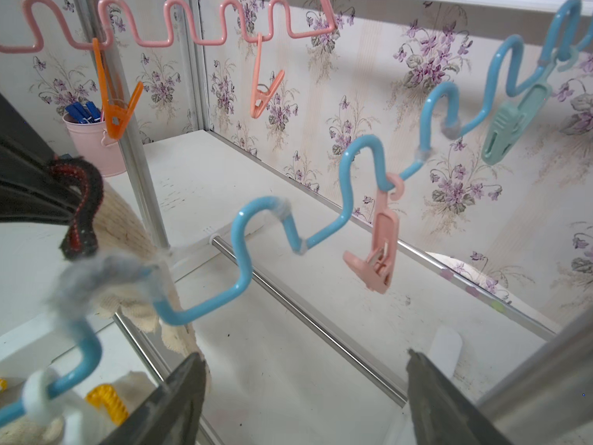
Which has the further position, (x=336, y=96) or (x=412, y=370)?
(x=336, y=96)

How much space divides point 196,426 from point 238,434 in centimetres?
23.9

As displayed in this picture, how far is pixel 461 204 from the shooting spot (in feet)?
1.605

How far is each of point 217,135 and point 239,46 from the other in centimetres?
26.7

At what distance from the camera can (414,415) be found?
9.3cm

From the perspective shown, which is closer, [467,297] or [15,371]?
[15,371]

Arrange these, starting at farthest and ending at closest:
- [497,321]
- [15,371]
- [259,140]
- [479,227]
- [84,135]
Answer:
1. [259,140]
2. [84,135]
3. [479,227]
4. [497,321]
5. [15,371]

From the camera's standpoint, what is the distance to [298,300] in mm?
411

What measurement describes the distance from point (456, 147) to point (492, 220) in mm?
138

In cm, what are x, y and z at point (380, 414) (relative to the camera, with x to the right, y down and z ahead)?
(9.8, 20.8, 30.7)

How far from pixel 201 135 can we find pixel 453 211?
2.344 feet

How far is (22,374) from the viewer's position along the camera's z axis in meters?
0.297

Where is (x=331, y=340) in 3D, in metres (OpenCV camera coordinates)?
(0.049, 0.153, 0.367)

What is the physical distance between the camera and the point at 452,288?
0.462 meters

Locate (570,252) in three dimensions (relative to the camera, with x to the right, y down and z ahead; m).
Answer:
(0.431, 0.044, 0.405)

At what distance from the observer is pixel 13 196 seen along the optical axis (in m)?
0.131

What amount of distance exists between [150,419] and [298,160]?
66.2 centimetres

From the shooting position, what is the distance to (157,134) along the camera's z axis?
816 mm

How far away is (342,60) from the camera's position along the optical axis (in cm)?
52.2

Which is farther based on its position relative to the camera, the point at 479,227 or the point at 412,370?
the point at 479,227

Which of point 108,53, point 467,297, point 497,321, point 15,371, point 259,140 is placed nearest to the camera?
point 108,53

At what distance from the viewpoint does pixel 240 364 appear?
33.3 cm

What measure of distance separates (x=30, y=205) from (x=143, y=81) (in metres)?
0.741
